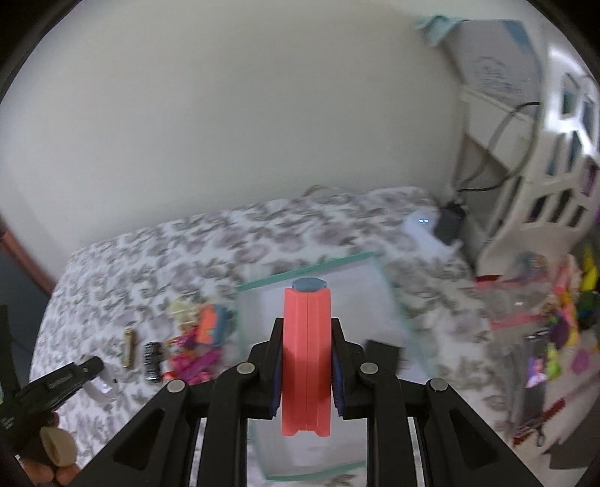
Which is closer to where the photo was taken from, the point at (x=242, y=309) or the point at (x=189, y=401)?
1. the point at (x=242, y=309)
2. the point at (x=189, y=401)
2.
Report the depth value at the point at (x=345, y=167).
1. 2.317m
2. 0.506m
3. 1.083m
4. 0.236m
2.
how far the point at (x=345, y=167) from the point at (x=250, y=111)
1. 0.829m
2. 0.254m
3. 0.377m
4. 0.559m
2.
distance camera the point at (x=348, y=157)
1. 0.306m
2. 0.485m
2.
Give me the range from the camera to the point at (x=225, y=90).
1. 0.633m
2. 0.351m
2.
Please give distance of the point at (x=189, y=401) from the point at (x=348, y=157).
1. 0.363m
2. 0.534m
2.
